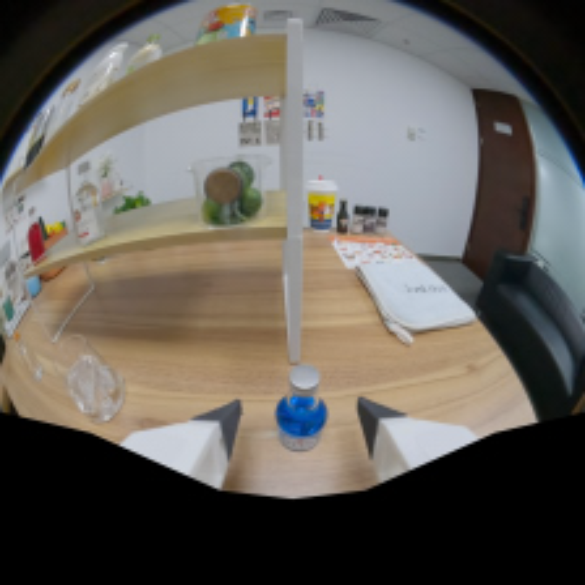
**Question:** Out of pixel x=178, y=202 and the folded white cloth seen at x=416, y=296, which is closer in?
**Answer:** Pixel x=178, y=202.

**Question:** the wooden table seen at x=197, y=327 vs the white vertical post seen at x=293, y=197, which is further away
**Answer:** The wooden table.

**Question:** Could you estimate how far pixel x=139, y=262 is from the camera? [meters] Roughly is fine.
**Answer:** 0.50m.

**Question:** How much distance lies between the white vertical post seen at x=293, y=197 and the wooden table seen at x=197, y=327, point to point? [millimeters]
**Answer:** 236mm.

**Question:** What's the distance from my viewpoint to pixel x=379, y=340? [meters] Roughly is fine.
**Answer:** 0.29m.

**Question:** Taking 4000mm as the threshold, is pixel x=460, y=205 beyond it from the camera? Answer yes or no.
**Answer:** No.

